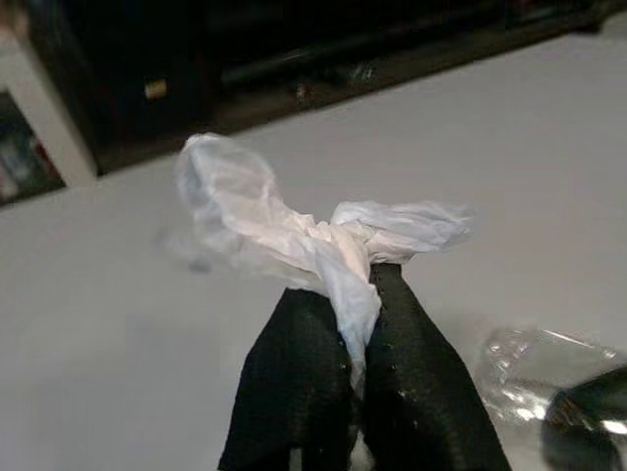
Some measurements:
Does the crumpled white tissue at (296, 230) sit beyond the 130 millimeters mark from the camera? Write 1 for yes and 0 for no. 0
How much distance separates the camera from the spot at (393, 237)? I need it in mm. 92 millimeters
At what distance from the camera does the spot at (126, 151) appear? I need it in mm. 916 millimeters
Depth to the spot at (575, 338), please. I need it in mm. 195 millimeters
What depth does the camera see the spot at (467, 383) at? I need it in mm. 62 millimeters
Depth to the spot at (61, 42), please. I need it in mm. 834 millimeters
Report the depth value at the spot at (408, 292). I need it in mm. 73 millimeters
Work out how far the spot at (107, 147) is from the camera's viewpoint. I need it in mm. 919 millimeters
